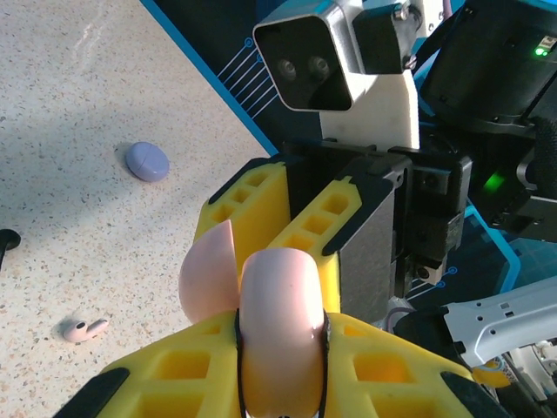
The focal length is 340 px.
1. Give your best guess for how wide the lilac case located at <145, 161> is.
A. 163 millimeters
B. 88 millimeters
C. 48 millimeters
C
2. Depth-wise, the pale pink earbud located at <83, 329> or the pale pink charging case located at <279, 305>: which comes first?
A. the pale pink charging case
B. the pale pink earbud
A
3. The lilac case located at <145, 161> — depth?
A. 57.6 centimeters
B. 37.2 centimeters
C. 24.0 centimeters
B
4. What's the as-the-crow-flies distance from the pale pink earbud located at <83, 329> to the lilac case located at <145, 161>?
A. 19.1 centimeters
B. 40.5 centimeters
A
